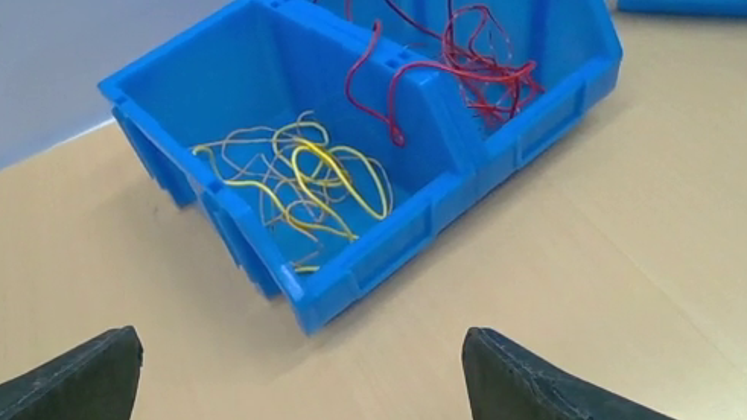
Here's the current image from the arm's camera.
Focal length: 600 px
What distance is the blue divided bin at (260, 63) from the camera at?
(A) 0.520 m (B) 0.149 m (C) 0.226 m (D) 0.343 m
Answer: A
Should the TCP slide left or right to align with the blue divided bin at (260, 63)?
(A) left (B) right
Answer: A
